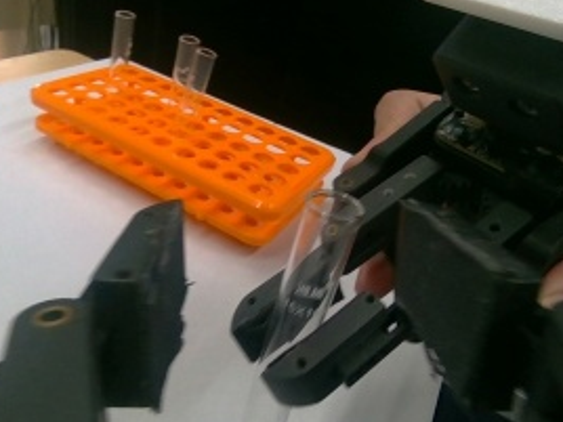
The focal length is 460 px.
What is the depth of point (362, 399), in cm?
25.8
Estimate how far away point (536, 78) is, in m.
0.114
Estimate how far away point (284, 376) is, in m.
0.125
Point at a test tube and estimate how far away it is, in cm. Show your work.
Pixel: (332, 211)
Edges: (274, 310), (318, 324)
Span in the image = √((318 - 274)² + (324 - 310)²) = 46 px
Actual span ≈ 1.3 cm
Distance = focal length × actual span / span in the image = 460 × 1.3 / 46 = 13.0 cm
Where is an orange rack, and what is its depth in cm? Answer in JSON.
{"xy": [200, 152], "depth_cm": 34.9}
